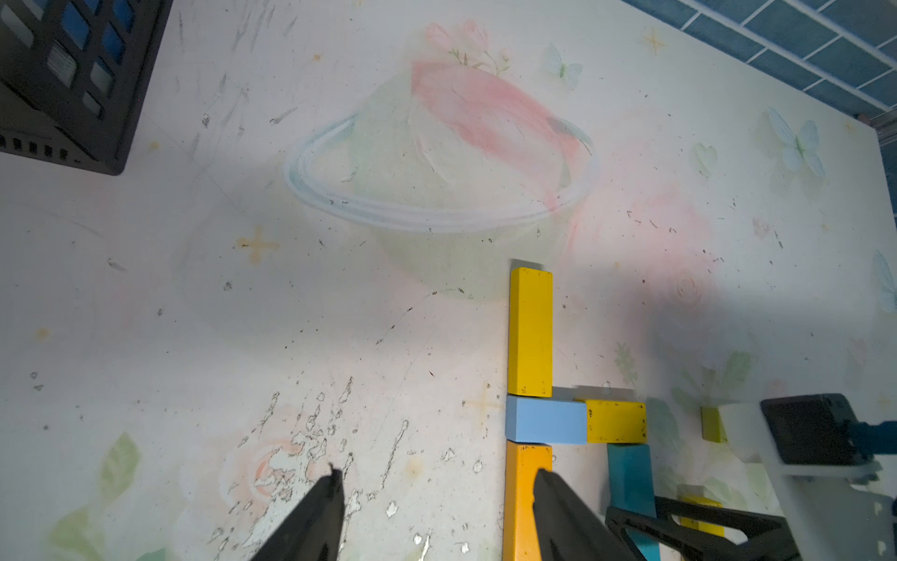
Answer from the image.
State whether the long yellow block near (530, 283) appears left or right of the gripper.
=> right
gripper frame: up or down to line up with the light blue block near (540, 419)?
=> down
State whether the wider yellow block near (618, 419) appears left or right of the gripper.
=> right
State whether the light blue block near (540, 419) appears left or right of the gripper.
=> right
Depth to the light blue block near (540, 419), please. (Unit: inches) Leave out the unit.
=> 8.9
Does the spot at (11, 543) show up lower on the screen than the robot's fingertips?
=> yes
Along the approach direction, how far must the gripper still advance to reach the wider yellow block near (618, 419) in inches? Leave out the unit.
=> 4.6
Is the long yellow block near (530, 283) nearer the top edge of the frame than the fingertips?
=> yes
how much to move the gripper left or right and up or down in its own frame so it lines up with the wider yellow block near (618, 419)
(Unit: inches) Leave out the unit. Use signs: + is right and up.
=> [5.5, -4.0]
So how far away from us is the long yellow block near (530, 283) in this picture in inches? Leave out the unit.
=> 9.5
